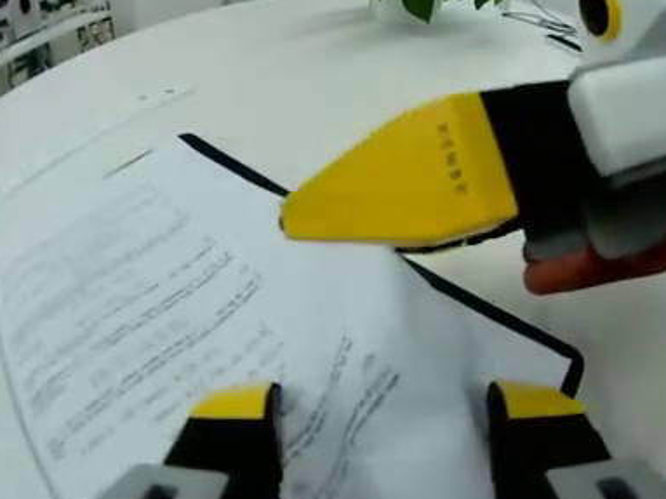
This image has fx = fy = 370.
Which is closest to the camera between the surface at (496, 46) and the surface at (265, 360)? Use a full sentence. Between the surface at (496, 46) and the surface at (265, 360), the one more in the foreground is the surface at (265, 360).
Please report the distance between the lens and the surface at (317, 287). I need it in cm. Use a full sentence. The range from the camera to the surface at (317, 287) is 16.2 centimeters.
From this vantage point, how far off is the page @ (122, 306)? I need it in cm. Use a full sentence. The page @ (122, 306) has a depth from the camera of 15.5 centimeters.
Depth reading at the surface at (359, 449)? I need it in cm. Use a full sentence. The camera is separated from the surface at (359, 449) by 11.2 centimeters.
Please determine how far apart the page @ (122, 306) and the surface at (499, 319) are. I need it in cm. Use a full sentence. The distance separating the page @ (122, 306) and the surface at (499, 319) is roughly 17.7 centimeters.
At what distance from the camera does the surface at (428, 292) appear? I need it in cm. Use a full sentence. The distance between the lens and the surface at (428, 292) is 15.6 centimeters.
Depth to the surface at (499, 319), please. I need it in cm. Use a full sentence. The surface at (499, 319) appears at a camera distance of 15.1 centimeters.
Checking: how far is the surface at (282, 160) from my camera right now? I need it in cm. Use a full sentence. The distance between the lens and the surface at (282, 160) is 25.0 centimeters.
